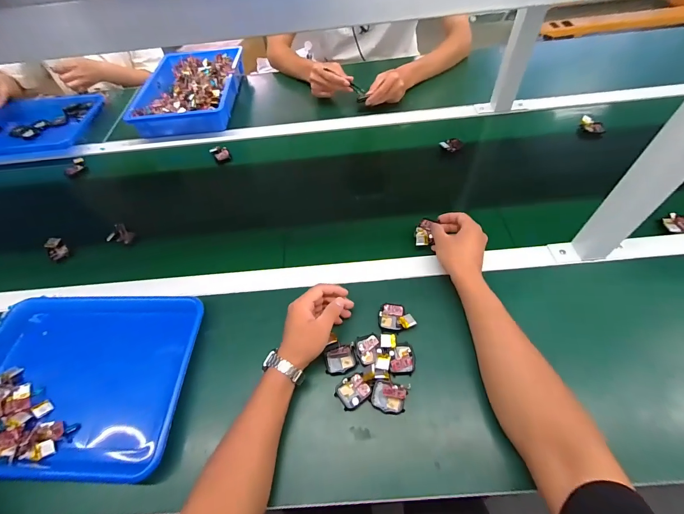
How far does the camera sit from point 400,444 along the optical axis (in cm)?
41.7

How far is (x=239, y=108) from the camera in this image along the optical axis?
90.6 centimetres

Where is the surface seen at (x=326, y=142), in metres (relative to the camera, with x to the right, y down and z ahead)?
(-0.064, -0.456, 1.308)

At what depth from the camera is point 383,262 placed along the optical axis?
59.8cm

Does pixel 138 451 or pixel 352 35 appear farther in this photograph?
pixel 352 35

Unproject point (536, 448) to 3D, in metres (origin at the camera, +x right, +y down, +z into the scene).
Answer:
(0.208, 0.205, 0.352)

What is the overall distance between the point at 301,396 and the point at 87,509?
0.50 m

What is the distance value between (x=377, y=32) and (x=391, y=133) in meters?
0.44

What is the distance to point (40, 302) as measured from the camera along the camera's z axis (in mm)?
540

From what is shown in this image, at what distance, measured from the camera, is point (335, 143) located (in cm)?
133.1

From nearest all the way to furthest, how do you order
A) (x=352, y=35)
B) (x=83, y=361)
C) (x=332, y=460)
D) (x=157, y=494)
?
(x=332, y=460), (x=83, y=361), (x=157, y=494), (x=352, y=35)

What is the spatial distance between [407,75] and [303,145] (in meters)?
0.55

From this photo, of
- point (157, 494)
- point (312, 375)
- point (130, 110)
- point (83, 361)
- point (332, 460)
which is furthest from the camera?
point (130, 110)

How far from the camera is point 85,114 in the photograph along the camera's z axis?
34.00 inches

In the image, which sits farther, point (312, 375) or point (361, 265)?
point (361, 265)

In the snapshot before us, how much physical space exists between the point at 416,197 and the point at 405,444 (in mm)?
983

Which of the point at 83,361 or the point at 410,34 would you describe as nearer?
the point at 83,361

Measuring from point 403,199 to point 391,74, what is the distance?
533mm

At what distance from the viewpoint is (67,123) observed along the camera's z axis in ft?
2.80

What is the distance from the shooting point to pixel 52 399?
0.48 m

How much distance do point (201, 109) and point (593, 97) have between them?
2.861 feet

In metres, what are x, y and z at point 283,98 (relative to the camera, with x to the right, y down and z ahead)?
(-0.184, -0.503, 1.045)

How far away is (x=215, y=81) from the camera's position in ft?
2.79
